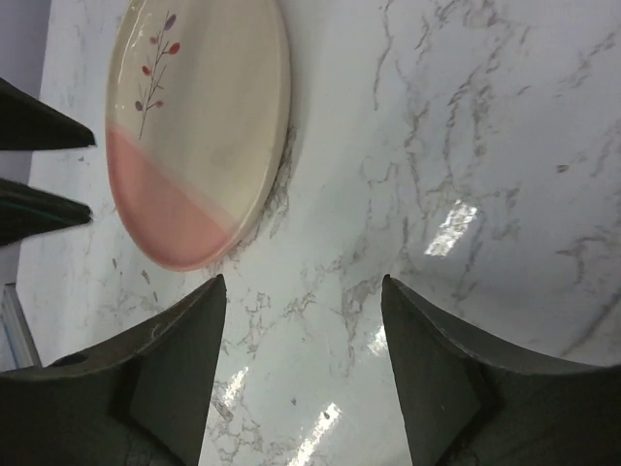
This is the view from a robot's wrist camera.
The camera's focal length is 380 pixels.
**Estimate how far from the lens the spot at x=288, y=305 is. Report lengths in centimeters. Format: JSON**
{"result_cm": 20.6}

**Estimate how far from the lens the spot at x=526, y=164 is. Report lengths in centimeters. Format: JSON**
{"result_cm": 12.9}

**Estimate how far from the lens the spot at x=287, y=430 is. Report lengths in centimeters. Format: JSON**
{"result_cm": 21.0}

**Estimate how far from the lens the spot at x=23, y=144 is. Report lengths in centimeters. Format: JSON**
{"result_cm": 22.1}

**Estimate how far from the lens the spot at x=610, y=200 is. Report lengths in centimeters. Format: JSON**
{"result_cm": 11.4}

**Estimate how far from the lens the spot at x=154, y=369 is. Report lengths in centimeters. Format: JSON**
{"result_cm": 8.1}

